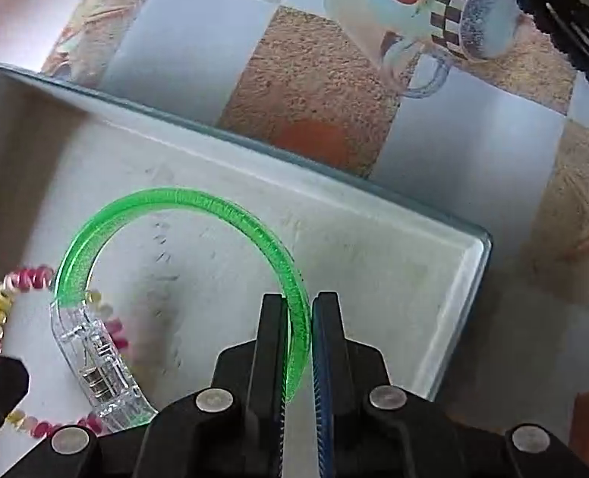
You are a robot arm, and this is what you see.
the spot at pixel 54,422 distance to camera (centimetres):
17.6
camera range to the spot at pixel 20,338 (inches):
7.2
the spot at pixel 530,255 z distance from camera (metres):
0.152
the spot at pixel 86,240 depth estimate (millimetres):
134
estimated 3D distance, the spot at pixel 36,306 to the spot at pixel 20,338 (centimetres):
1.8
